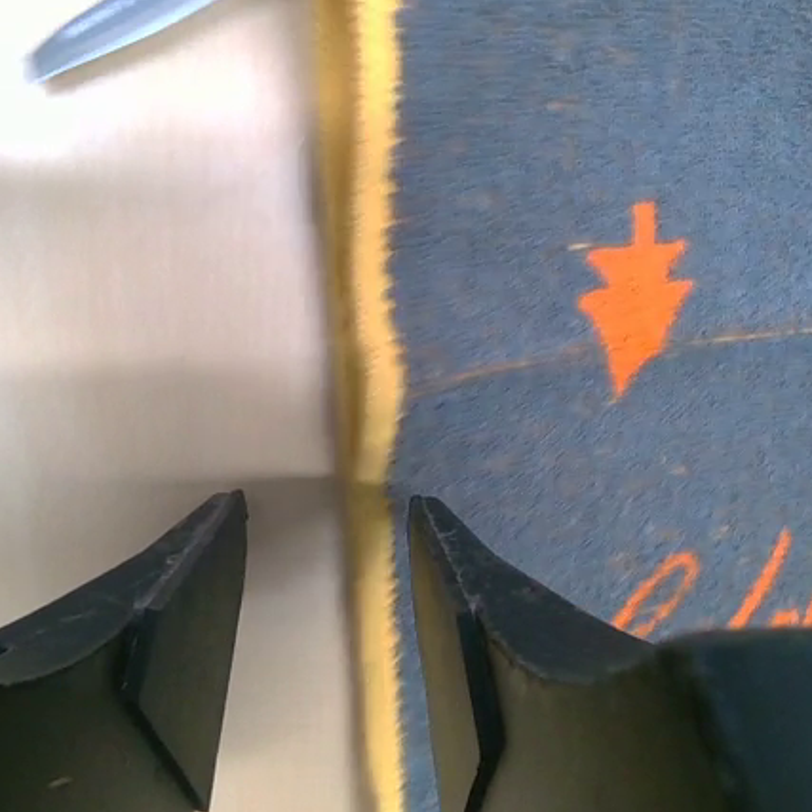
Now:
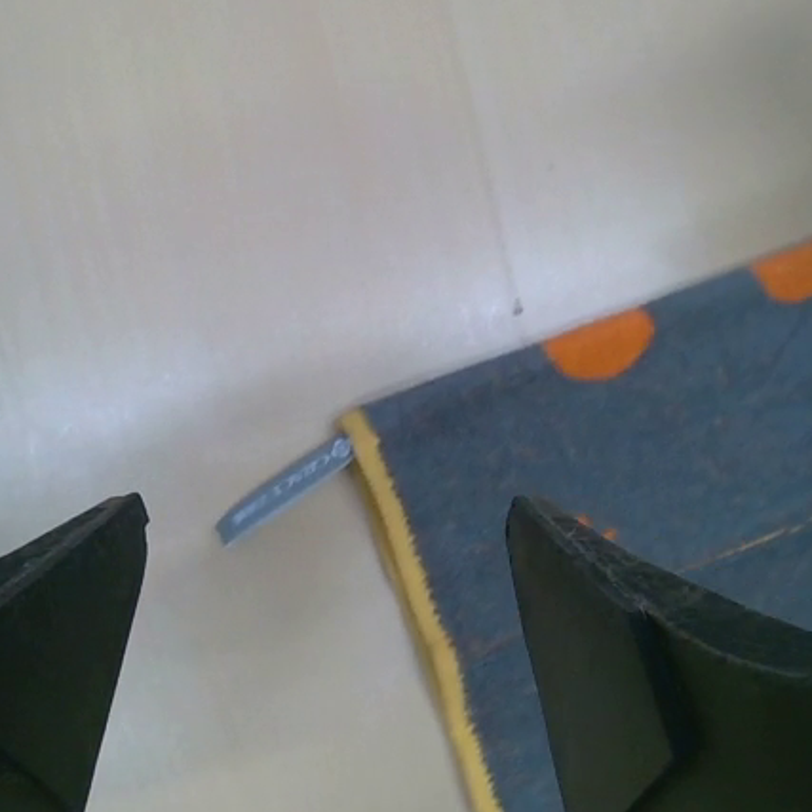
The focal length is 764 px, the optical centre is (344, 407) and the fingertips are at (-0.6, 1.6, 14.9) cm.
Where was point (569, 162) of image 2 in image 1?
out of view
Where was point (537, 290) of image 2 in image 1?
out of view
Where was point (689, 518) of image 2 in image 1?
[787, 259]
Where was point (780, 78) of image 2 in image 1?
out of view
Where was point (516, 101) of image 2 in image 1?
out of view
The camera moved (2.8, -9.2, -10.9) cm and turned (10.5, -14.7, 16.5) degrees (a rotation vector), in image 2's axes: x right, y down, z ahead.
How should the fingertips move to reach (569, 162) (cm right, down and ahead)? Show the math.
Same point in image 1: out of view, so can't triangulate
Estimated depth ≈ 27.3 cm
Right of the camera = (x - centre x) · depth / focal length = (569 - 344) · 27.3 / 764 = 8.0 cm
Down from the camera = (y - centre y) · depth / focal length = (162 - 407) · 27.3 / 764 = -8.8 cm
Offset = (right, down, depth) - fingertips = (8.0, -8.8, 27.3) - (-0.6, 1.6, 14.9) = (8.6, -10.4, 12.4) cm
Would the fingertips close on that exact spot? no
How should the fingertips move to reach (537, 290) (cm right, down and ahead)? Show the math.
Same point in image 1: out of view, so can't triangulate
Estimated depth ≈ 27.1 cm
Right of the camera = (x - centre x) · depth / focal length = (537 - 344) · 27.1 / 764 = 6.8 cm
Down from the camera = (y - centre y) · depth / focal length = (290 - 407) · 27.1 / 764 = -4.2 cm
Offset = (right, down, depth) - fingertips = (6.8, -4.2, 27.1) - (-0.6, 1.6, 14.9) = (7.4, -5.8, 12.2) cm
Would the fingertips close on that exact spot? no
